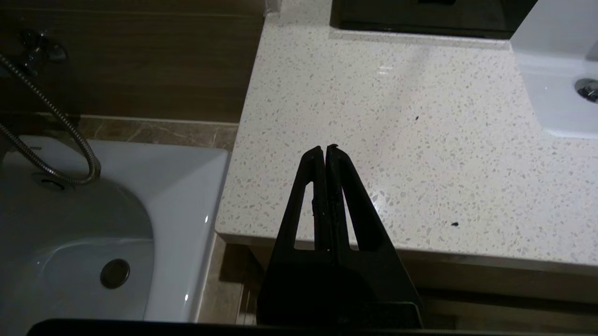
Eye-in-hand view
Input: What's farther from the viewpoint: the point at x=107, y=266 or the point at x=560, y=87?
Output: the point at x=107, y=266
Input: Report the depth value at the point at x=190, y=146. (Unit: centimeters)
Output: 59 centimeters
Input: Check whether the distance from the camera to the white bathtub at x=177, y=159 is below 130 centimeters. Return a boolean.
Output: true
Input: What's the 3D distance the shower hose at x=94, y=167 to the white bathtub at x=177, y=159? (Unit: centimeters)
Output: 14 centimeters
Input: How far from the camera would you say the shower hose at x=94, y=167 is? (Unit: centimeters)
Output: 54 centimeters
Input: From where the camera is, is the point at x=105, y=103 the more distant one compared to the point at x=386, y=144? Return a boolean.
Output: true
